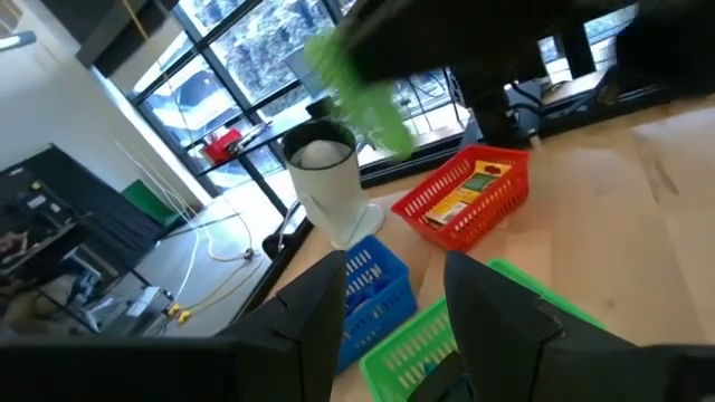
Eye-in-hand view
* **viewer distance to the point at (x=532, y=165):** 1.7 feet.
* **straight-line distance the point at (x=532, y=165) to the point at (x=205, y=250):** 12.2 feet.
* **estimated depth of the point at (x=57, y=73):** 12.7 feet.
